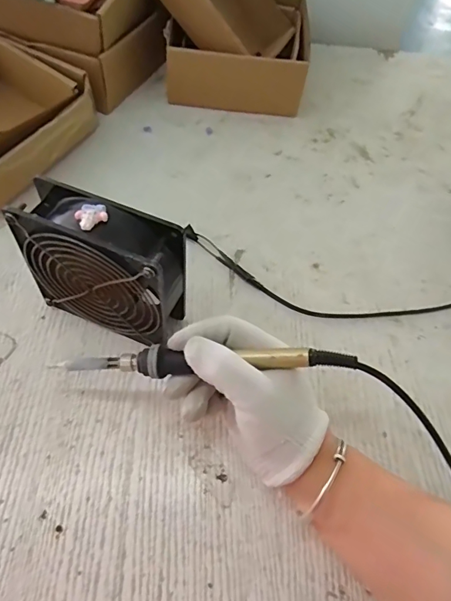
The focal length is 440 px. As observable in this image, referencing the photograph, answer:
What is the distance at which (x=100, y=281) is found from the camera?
1.068ft

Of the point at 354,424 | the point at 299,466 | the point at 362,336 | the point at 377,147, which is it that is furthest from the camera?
the point at 377,147

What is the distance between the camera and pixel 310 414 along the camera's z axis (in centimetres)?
28.5

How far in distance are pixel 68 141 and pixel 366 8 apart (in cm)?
105.2

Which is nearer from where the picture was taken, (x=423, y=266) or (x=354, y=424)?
(x=354, y=424)

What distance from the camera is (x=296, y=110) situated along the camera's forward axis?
1.876 feet

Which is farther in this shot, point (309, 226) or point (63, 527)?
point (309, 226)

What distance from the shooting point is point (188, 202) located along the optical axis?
19.09 inches

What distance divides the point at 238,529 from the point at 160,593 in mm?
63

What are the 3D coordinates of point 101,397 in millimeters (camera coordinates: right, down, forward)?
(-100, 78, 356)

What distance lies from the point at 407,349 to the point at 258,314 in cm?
13.8

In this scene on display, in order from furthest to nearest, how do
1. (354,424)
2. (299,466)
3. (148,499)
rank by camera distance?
(354,424), (148,499), (299,466)

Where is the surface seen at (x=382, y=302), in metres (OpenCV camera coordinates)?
(0.151, 0.002, 0.427)

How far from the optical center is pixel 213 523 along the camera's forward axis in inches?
12.27

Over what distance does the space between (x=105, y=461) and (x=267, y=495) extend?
4.80 inches

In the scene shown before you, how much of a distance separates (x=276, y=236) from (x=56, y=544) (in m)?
0.332

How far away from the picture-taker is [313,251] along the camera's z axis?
45.7 centimetres

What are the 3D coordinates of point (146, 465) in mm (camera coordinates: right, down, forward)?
(-59, 122, 329)

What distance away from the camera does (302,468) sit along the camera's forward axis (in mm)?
282

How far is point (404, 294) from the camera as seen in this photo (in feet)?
1.416

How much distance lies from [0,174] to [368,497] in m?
0.410

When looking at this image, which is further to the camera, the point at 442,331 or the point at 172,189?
the point at 172,189

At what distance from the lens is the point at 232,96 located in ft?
1.842
